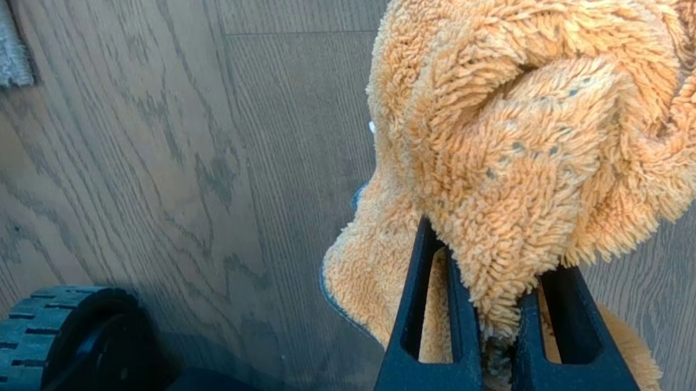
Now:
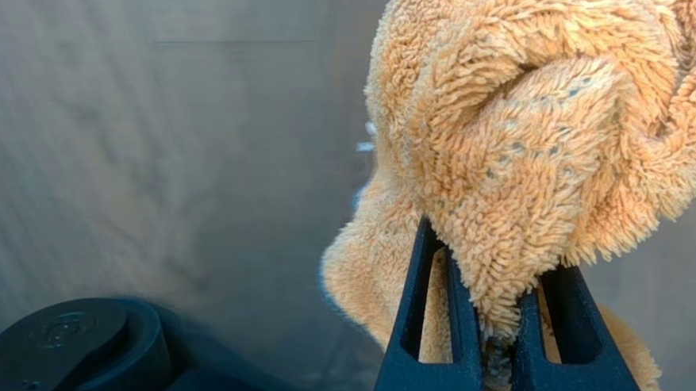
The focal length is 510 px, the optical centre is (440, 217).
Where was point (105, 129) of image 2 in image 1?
[171, 125]
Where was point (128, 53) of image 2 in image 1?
[198, 46]
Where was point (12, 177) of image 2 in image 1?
[75, 174]
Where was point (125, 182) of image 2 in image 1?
[190, 178]
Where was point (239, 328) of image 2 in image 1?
[299, 325]
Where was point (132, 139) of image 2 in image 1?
[199, 135]
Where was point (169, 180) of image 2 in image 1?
[234, 175]
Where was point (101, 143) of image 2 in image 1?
[167, 138]
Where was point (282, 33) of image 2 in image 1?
[356, 24]
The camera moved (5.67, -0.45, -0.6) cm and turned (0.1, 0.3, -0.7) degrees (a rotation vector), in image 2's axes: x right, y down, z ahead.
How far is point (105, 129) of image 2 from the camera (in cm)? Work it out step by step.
Same point in image 1: (171, 125)
Lens distortion: small
With the camera's turn undone = (171, 125) rotated by (-0.1, -0.3, 0.7) degrees = (169, 122)
Disparity in x = 169 - 105 = 64 px
Pixels from centre = 169 - 440 = -271 px
Depth = (focal length * move right - pixels from centre * move ahead) / disparity = (510 * 5.67 - (-271) * (-0.6)) / 64 = (2891.7 - 162.6) / 64 = 2729.1 / 64 = 42.6 cm
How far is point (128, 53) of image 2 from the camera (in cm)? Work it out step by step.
Same point in image 1: (198, 46)
Lens distortion: small
With the camera's turn undone = (198, 46) rotated by (-0.1, -0.3, 0.7) degrees = (197, 44)
Disparity in x = 197 - 128 = 69 px
Pixels from centre = 197 - 440 = -243 px
Depth = (focal length * move right - pixels from centre * move ahead) / disparity = (510 * 5.67 - (-243) * (-0.6)) / 69 = (2891.7 - 145.8) / 69 = 2745.9 / 69 = 39.8 cm
